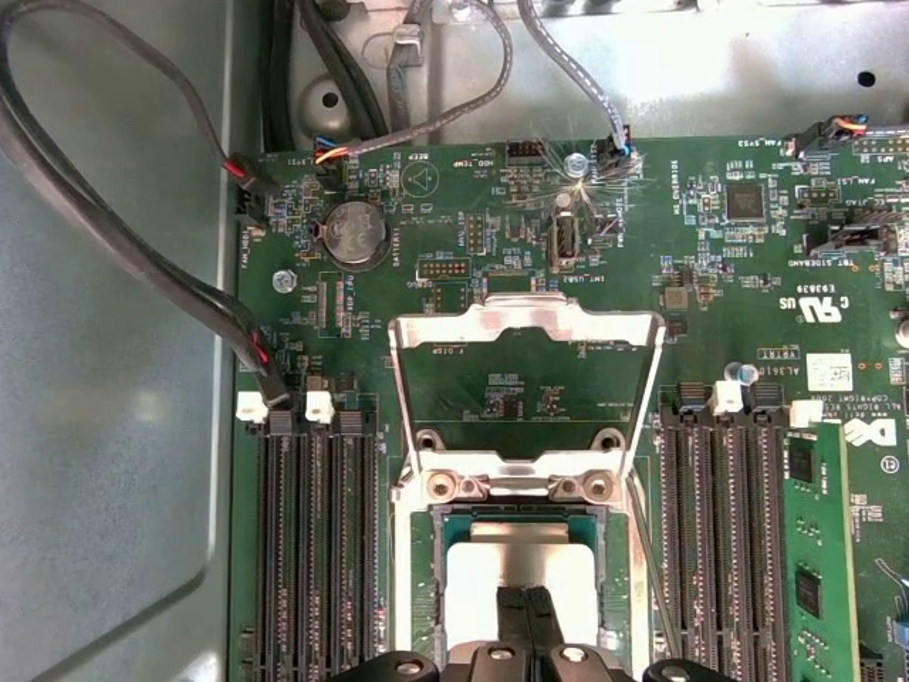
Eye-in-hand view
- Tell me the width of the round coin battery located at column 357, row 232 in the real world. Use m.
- 0.022 meters
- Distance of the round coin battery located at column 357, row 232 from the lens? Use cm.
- 17.8 centimeters
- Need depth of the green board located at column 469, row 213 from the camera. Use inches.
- 7.1 inches
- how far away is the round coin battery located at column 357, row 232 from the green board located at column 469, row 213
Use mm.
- 36 millimeters
